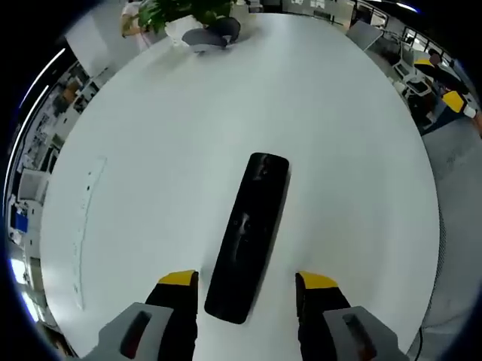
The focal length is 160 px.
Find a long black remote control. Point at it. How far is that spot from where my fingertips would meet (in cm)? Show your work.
Where the fingertips would meet: at (246, 256), depth ≈ 12.4 cm
Long black remote control: at (246, 241), depth ≈ 12.2 cm
Ahead = object depth − fingertip depth = 12.2 − 12.4 = -0.2 cm
Right of the fingertips ≈ 0.0 cm
Down from the fingertips ≈ -1.4 cm
Distance = √(ahead² + right² + down²) = √((-0.2)² + 0.0² + (-1.4)²) = 1.4 cm
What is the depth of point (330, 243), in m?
0.130
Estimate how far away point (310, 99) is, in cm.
18.5
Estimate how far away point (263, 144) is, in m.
0.165
